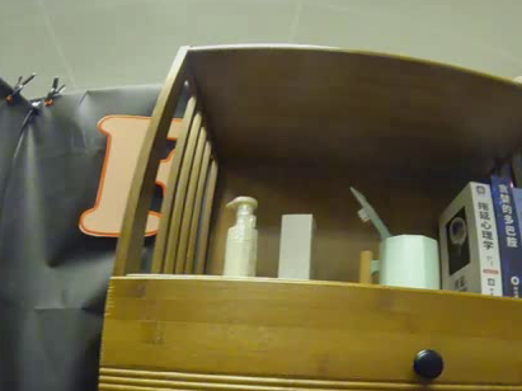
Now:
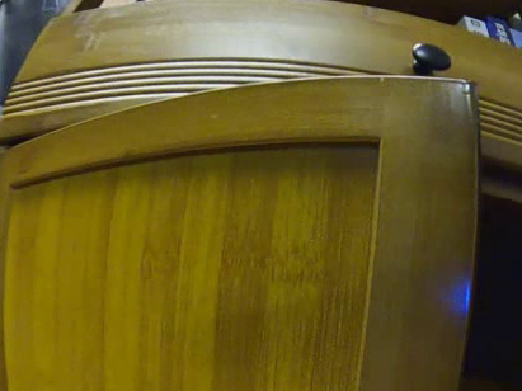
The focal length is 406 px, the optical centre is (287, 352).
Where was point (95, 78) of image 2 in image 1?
[173, 381]
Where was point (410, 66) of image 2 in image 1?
[413, 366]
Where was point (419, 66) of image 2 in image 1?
[420, 370]
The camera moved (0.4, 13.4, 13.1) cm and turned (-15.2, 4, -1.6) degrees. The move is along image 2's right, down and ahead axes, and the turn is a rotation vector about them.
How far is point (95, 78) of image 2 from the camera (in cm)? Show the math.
Same point in image 1: (173, 381)
Lens distortion: too large to triangulate
Depth by eye ~ 17.6 cm
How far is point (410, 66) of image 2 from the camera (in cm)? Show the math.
Same point in image 1: (413, 366)
Lens distortion: too large to triangulate
Depth by eye ~ 18.6 cm
